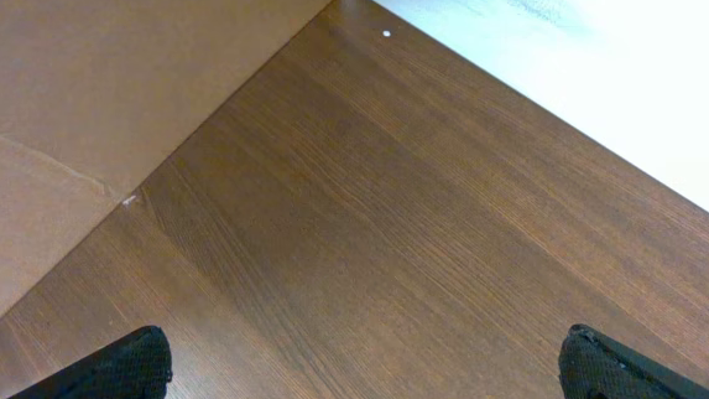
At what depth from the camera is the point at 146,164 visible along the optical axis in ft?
1.73

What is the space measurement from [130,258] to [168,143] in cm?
15.3

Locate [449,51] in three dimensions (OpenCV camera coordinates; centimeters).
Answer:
(13.0, -20.1, 54.1)

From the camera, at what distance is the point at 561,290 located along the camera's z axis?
16.63 inches

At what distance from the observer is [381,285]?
1.481 ft

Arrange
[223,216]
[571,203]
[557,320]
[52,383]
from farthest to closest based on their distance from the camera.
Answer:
[223,216], [571,203], [557,320], [52,383]

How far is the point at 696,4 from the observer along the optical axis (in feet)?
0.94

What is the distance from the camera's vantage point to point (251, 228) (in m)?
0.50

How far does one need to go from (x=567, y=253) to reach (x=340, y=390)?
288 millimetres

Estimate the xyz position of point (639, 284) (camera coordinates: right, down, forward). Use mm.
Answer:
(305, 91, 413)

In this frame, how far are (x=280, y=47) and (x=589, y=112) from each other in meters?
0.41

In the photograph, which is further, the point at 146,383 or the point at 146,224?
the point at 146,224

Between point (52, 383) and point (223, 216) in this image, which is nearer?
point (52, 383)

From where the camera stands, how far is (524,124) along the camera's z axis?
0.49 m

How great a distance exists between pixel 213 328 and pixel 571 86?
19.22 inches

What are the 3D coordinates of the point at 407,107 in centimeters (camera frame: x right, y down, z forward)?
(7.0, -12.0, 52.2)

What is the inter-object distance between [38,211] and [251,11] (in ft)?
1.10

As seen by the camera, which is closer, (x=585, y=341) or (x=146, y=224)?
(x=585, y=341)

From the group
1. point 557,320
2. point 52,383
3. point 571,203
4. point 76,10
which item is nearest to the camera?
point 52,383

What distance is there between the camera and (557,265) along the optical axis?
0.43 meters

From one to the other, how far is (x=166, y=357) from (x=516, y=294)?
15.92 inches

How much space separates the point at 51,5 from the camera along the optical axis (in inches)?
13.56

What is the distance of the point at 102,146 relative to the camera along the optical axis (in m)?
0.46
